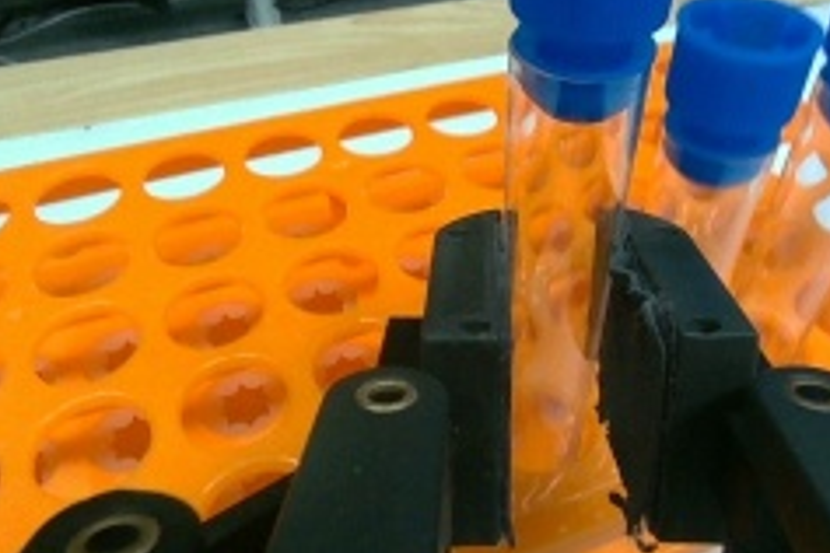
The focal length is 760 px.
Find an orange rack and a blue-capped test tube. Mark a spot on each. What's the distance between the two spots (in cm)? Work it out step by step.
Orange rack: at (82, 320), depth ≈ 14.2 cm
Blue-capped test tube: at (747, 40), depth ≈ 8.6 cm
Difference in the image plane ≈ 11.1 cm
Depth difference = 14.2 - 8.6 = 5.6 cm
Distance = √(difference in the image plane² + depth difference²) = √(11.1² + 5.6²) = 12.4 cm
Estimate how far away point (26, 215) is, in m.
0.161
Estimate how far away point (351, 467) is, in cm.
6.2
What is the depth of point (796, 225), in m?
0.117
